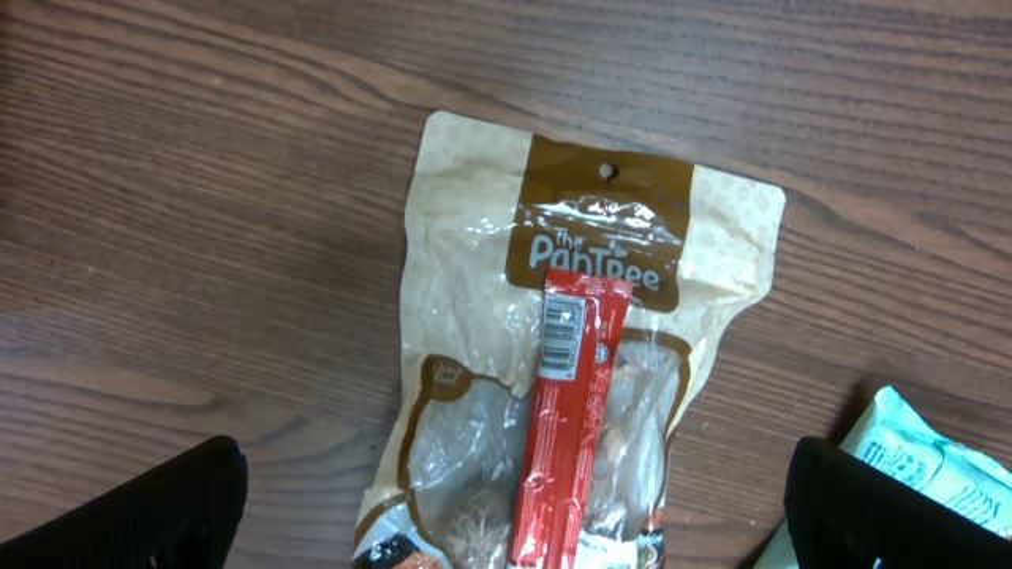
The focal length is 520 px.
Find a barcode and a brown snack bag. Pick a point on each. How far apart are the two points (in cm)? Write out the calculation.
Barcode: pixel (563, 307), depth ≈ 19.7 cm
Brown snack bag: pixel (528, 203), depth ≈ 20.2 cm
Gap in the image plane ≈ 4.3 cm
Depth gap = 20.2 − 19.7 = 0.5 cm
Distance = √(gap in the image plane² + depth gap²) = √(4.3² + 0.5²) = 4.3 cm
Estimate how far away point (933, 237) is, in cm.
22.2
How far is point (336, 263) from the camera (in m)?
0.226
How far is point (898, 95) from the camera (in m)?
0.211
